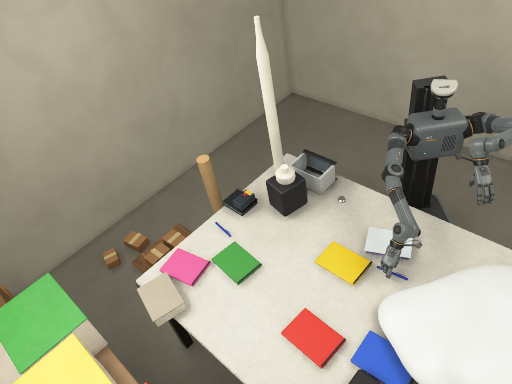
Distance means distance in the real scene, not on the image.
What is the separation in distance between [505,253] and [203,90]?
9.182 ft

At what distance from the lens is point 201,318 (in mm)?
1941

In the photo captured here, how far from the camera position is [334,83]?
4249 millimetres

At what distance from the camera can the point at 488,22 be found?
2901mm

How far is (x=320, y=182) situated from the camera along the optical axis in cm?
233.8

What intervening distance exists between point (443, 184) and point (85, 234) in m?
3.06

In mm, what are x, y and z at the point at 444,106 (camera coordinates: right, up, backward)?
(1008, 457, -2145)

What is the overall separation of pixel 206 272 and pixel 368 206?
98.3 cm

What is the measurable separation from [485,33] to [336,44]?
4.457 ft

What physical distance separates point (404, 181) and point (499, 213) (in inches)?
37.06

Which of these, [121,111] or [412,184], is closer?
[412,184]

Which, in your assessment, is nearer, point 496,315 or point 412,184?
point 496,315

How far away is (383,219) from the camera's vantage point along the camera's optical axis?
2206 mm

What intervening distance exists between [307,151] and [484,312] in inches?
52.07

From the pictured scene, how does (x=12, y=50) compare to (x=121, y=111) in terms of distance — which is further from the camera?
(x=121, y=111)

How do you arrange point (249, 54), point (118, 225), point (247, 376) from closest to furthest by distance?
point (247, 376), point (118, 225), point (249, 54)

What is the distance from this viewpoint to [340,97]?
14.134ft

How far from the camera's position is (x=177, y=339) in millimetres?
2703

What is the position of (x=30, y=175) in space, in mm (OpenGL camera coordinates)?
(-1632, 119, -2903)

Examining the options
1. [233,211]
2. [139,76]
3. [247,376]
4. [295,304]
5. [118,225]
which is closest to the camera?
[247,376]

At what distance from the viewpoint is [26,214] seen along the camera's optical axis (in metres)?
2.99

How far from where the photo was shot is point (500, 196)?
3.15 metres

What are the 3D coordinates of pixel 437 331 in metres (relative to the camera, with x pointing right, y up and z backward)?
(0.721, -0.554, -1.592)
